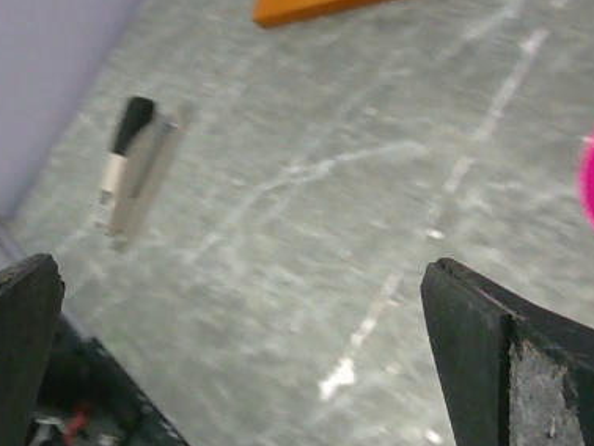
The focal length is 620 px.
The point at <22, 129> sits 755 millimetres from the camera.
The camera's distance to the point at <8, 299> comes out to 114 millimetres.
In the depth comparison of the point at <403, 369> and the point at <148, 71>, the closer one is the point at <403, 369>.
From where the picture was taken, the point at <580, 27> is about 454 millimetres away.
